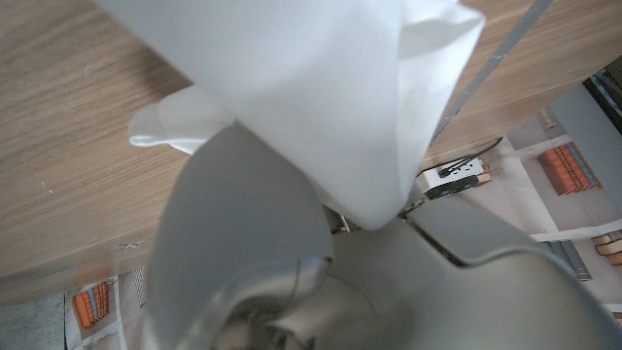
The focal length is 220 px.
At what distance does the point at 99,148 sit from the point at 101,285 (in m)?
0.891

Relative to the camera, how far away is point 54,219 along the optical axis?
25.1 cm

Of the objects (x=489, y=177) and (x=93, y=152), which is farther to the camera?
(x=489, y=177)

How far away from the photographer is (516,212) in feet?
1.826

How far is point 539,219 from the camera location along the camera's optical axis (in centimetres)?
53.5

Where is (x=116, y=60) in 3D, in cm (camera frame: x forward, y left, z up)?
(11.3, 9.9, 5.7)

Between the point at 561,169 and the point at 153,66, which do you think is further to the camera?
the point at 561,169

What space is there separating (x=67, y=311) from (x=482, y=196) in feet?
4.563

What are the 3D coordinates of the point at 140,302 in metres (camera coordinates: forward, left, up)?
(0.716, 0.549, -0.371)

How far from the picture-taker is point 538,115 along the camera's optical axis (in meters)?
0.535

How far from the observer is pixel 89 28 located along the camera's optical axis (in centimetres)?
9.7

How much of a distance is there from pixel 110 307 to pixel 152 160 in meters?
0.856

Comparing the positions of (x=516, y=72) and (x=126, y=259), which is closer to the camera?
(x=516, y=72)

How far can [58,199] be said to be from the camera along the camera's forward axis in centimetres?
21.7

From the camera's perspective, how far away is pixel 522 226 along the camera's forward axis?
0.551m

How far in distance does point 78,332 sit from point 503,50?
4.110 ft

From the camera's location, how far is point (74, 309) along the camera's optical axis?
76.2cm

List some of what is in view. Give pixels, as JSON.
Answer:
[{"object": "cloth", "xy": [321, 87]}]
